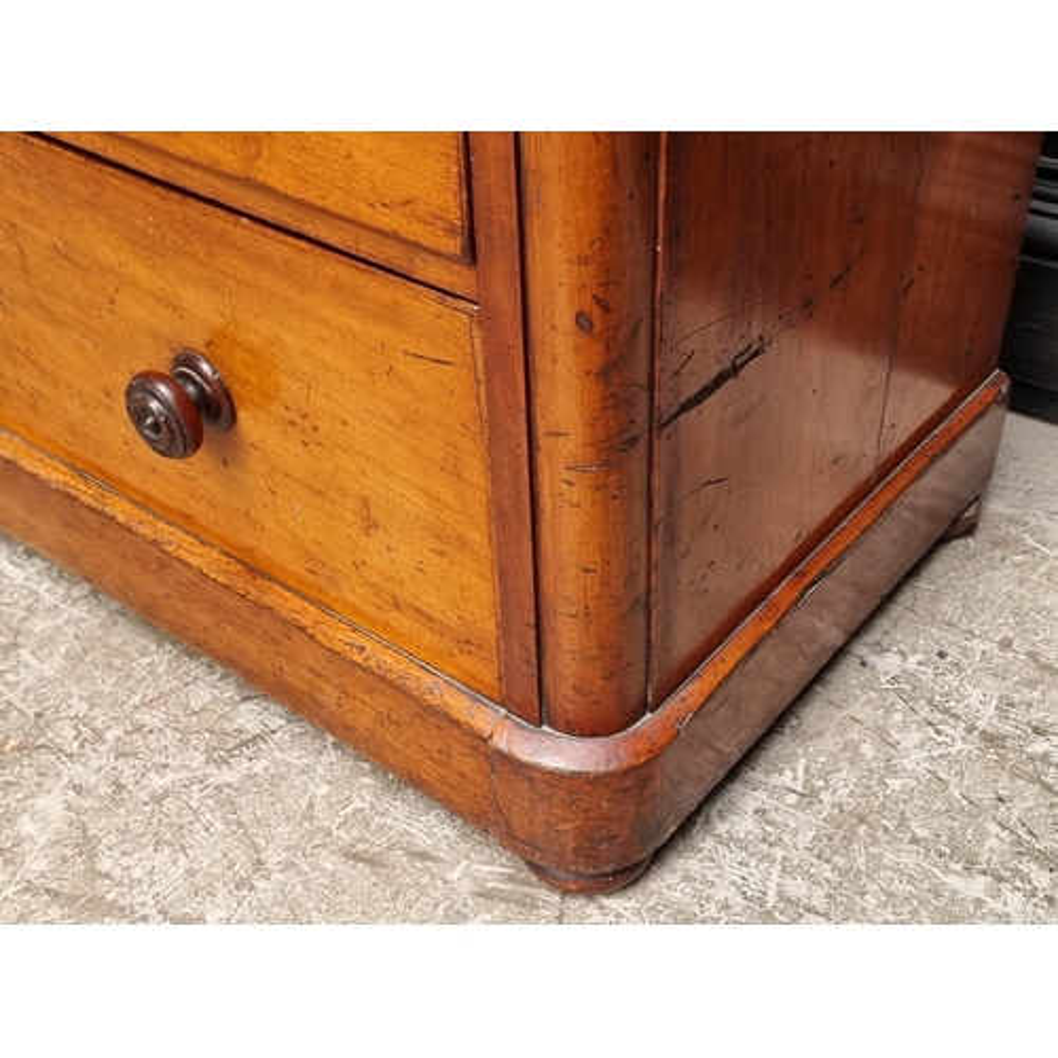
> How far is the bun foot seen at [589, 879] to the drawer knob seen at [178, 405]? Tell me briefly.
Just about 0.44 m.
